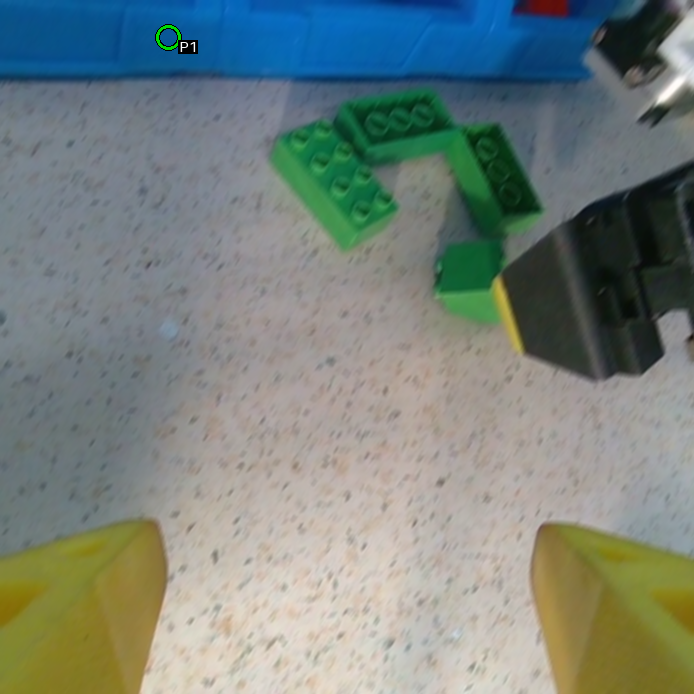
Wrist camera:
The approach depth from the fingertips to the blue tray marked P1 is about 20.6 cm.
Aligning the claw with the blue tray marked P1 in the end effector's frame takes 7.9 cm to the left and 8.2 cm up.
